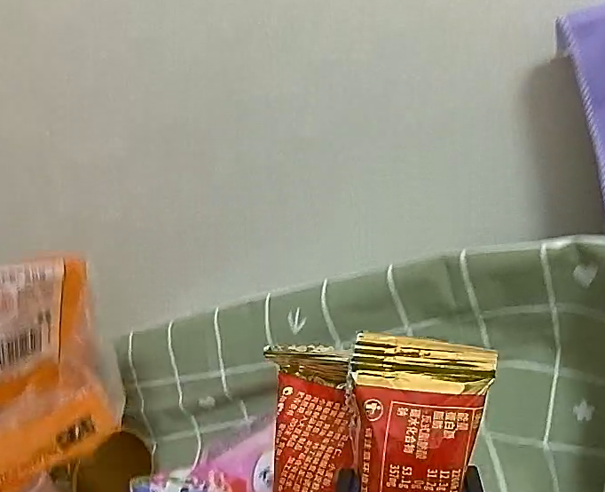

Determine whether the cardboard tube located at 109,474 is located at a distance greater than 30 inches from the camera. No
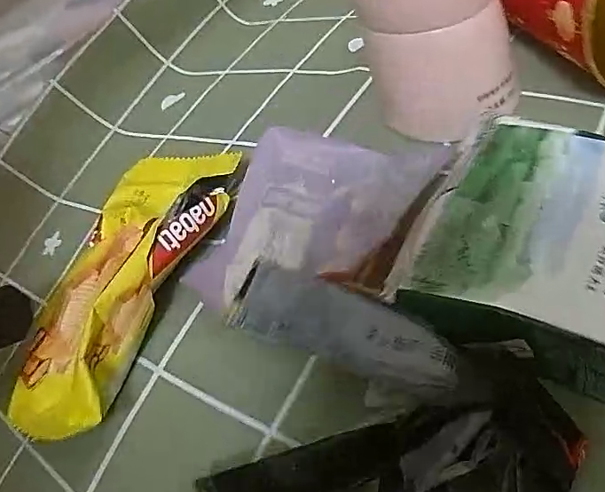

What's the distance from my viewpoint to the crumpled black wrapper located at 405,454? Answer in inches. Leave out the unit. 4.6
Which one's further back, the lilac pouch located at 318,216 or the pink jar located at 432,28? lilac pouch
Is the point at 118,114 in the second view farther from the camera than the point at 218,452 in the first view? No
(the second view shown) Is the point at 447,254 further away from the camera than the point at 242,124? No
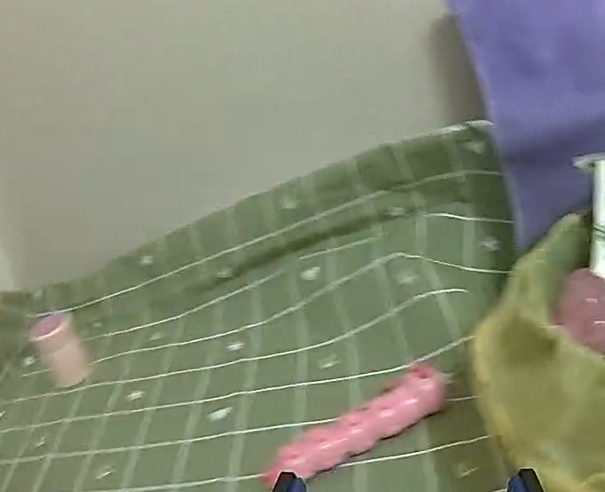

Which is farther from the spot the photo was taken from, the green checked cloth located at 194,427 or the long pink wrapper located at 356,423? green checked cloth
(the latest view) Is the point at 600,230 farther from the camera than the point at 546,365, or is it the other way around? point at 600,230
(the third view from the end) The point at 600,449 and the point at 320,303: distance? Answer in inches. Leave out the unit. 8.0
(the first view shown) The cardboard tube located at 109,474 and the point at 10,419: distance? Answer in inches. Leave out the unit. 4.0
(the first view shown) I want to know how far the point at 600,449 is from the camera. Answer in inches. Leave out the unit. 11.4
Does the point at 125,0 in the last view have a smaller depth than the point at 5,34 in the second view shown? No
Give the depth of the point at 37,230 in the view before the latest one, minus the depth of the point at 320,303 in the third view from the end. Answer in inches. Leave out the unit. -3.0
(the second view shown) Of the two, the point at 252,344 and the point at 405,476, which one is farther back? point at 252,344
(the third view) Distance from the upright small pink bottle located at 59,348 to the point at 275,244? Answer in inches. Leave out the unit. 9.8
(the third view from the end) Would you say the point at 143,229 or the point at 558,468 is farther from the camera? point at 143,229
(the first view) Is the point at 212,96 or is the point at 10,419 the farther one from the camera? point at 212,96
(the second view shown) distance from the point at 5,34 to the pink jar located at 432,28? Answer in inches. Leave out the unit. 8.7
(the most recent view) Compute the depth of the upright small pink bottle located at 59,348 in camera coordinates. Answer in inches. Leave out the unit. 20.8
